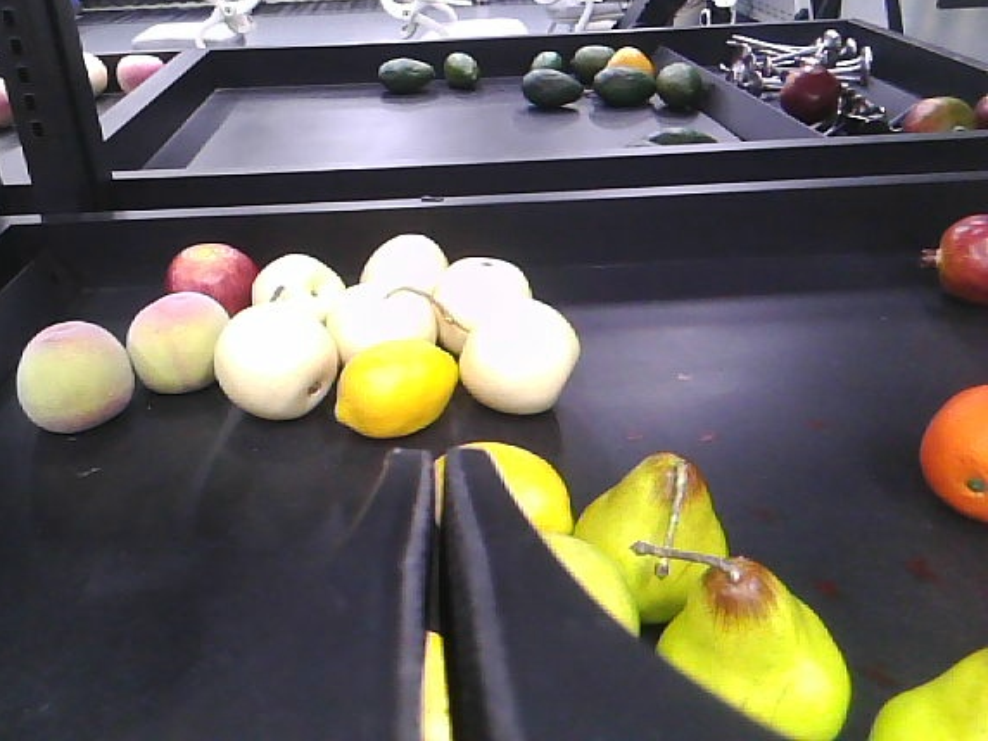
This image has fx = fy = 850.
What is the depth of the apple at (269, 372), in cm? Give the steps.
Actual size: about 8.0 cm
Endpoints: (250, 411), (301, 309)
Size in pixels = sqrt((301 - 250)^2 + (411 - 309)^2) = 114 px
Distance = focal length * actual size / size in pixels = 850 * 8.0 / 114 = 59.6 cm
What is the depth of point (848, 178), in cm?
82.2
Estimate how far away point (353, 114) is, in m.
1.389
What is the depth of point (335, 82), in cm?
158.8
